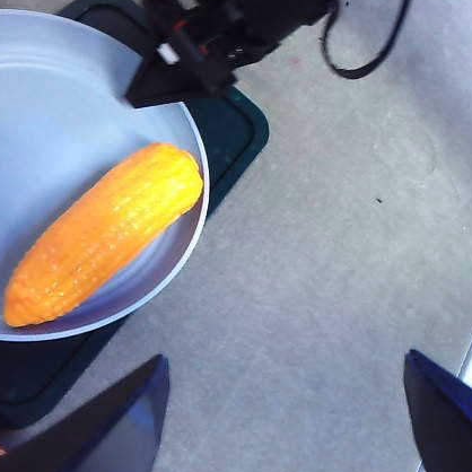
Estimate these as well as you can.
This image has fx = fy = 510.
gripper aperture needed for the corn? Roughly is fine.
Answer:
About 5 centimeters
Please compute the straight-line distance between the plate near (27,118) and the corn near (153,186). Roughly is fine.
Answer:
About 11 centimeters
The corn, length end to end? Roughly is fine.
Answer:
About 14 centimeters
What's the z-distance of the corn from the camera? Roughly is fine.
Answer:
About 31 centimeters
